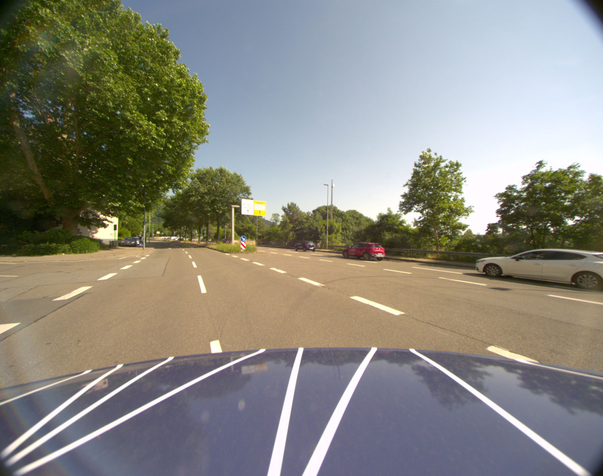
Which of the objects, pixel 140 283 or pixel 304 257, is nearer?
pixel 140 283

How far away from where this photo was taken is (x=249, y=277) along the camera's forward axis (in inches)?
354

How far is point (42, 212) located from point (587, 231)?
40705mm

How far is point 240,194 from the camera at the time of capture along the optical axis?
1317 inches

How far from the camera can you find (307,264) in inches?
548

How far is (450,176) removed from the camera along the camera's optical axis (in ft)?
66.8

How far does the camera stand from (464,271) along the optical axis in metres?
13.1

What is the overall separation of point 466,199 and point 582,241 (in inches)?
412

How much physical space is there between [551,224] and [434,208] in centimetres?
704

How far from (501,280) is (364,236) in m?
19.4

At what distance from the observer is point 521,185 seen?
1569 centimetres

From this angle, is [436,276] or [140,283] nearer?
[140,283]

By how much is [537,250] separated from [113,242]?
42.0 meters

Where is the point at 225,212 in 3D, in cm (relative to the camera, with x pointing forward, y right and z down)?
(3406, -1202, -408)

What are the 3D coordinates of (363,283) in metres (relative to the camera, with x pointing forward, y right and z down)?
(7.85, 2.24, 1.67)

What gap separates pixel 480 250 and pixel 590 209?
6043mm

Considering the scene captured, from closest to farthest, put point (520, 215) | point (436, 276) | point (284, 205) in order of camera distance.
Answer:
1. point (436, 276)
2. point (520, 215)
3. point (284, 205)

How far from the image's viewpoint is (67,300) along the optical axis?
577 centimetres

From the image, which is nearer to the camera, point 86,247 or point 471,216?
point 86,247

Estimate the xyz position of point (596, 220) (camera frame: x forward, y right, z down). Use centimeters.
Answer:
(1186, 1614, -96)

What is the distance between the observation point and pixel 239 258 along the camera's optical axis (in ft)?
54.5

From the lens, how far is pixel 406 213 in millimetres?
22398

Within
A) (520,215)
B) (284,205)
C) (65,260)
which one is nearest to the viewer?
(520,215)
